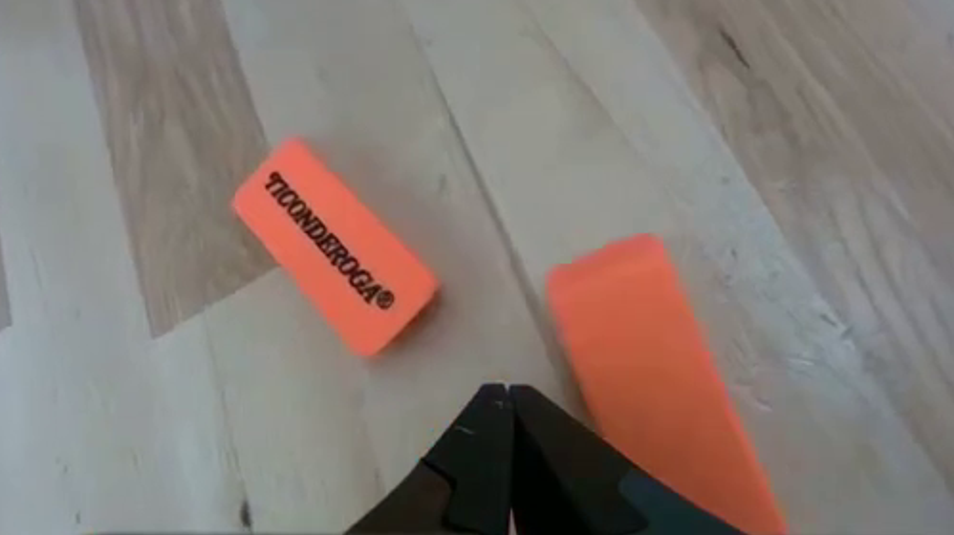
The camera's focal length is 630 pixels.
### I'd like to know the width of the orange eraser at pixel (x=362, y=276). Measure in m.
That'd be about 0.020 metres.

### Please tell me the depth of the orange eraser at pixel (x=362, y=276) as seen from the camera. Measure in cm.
I'd estimate 12.2 centimetres.

